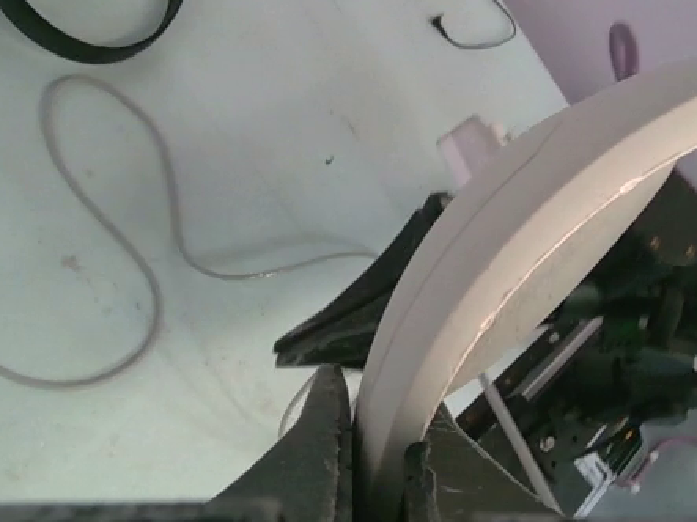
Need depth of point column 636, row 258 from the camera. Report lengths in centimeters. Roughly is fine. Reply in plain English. The depth is 33 cm.
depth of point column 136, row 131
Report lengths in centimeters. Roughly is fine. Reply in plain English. Depth: 54 cm.
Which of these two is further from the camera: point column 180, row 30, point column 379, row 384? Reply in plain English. I think point column 180, row 30.
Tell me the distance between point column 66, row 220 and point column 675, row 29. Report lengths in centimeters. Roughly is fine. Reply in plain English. About 66 cm, straight-line.
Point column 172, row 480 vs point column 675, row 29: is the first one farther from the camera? Nope.
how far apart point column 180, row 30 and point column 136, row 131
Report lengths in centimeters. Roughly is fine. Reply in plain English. Around 11 cm.
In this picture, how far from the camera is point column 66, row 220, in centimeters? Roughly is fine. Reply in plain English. It's about 49 cm away.
